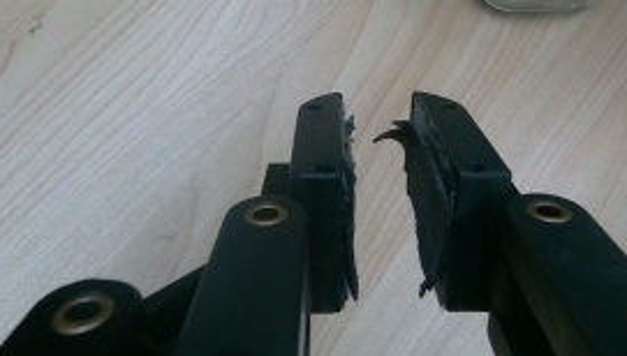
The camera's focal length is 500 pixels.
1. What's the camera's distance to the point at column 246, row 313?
roughly 6.0 cm
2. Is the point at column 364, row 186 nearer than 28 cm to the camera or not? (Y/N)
Y
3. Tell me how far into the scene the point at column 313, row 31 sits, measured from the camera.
roughly 23.1 cm
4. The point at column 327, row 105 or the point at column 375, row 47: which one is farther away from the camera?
the point at column 375, row 47
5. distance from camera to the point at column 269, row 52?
roughly 22.6 cm
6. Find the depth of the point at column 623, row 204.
roughly 21.8 cm
